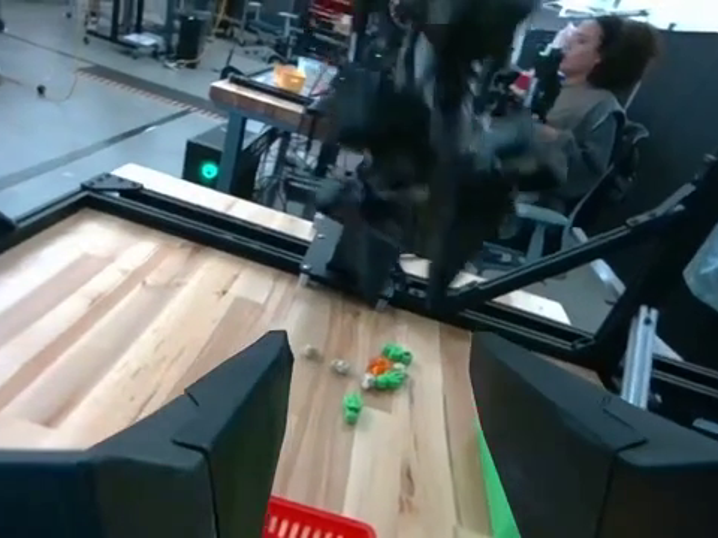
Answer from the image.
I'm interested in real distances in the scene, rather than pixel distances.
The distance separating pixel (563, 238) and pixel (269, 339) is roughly 6.5 ft.
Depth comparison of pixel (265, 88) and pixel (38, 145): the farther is pixel (38, 145).
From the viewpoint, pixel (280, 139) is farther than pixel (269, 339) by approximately 8.1 ft.
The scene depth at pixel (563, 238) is 6.2 ft.
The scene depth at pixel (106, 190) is 2.1 ft.
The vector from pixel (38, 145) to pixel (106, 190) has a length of 8.6 ft.
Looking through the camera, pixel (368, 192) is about 1.2 ft away.
